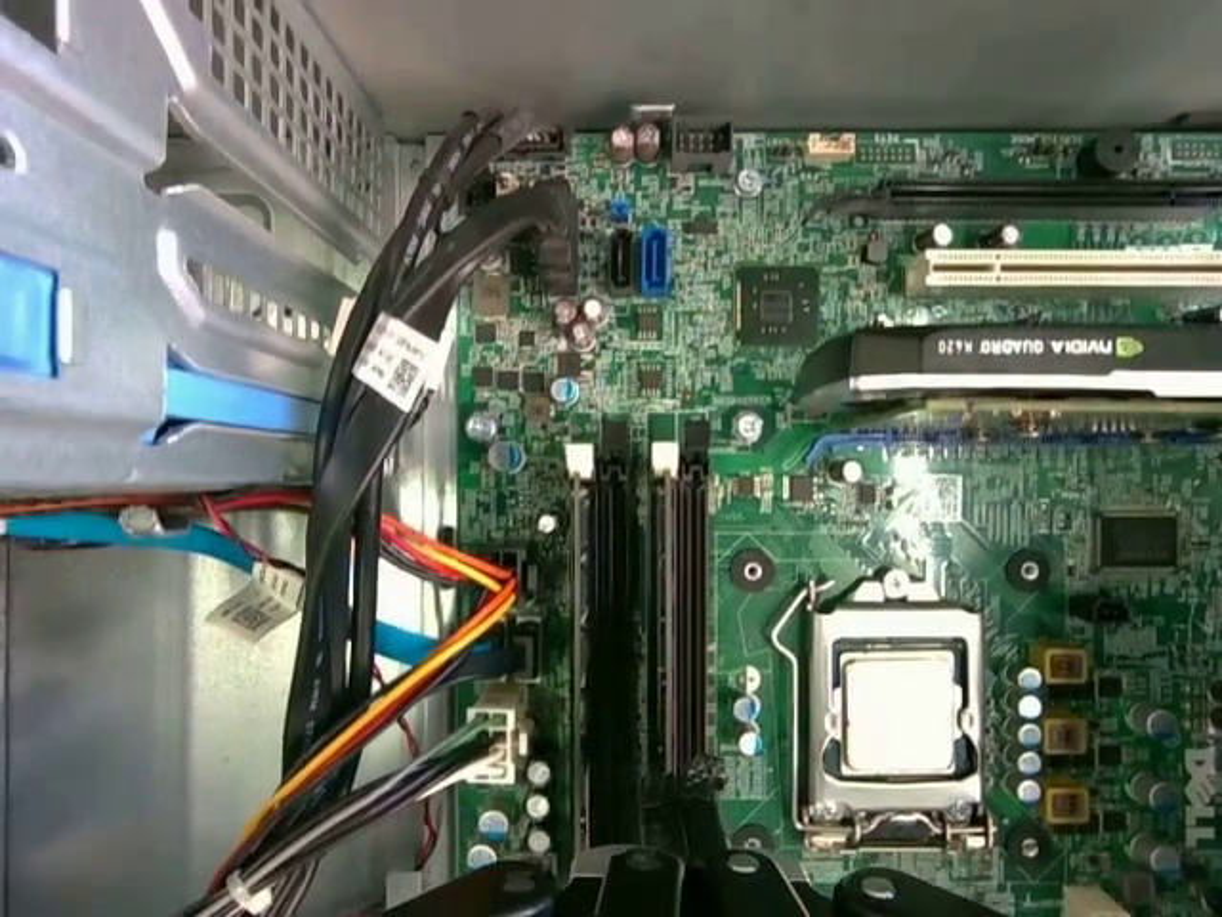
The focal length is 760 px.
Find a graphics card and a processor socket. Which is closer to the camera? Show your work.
Graphics card: at (1012, 362), depth: about 13.4 cm
Processor socket: at (898, 715), depth: about 19.7 cm
Depths: 13.4 < 19.7
Closer to the camera: graphics card
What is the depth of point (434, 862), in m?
0.213
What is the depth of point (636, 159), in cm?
20.0
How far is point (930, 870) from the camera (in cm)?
20.2
